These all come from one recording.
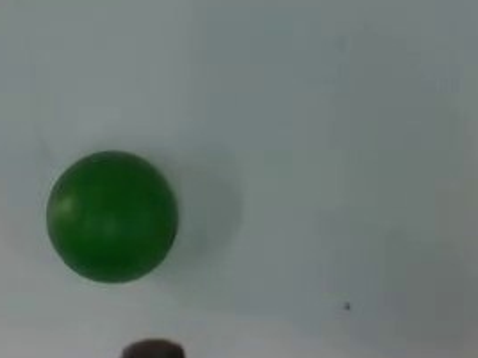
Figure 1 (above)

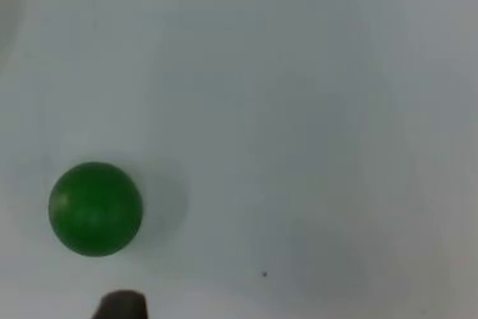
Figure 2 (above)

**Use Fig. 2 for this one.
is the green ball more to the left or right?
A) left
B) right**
A)

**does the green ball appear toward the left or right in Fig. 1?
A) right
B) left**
B)

